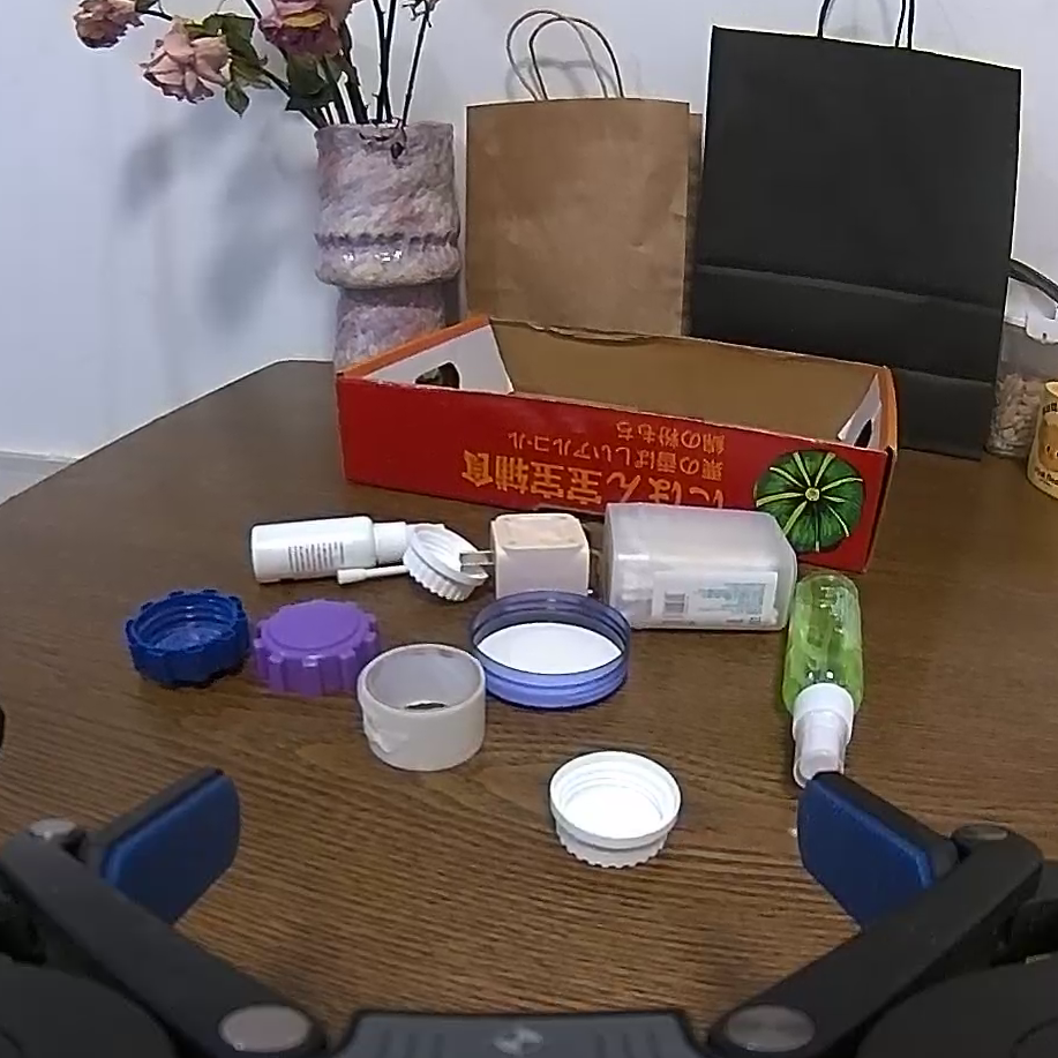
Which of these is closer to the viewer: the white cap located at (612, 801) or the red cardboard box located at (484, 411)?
The white cap.

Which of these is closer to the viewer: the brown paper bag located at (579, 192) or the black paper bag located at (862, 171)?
The black paper bag.

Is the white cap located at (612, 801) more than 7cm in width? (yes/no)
No.

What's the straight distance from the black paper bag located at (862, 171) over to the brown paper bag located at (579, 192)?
9.6in.

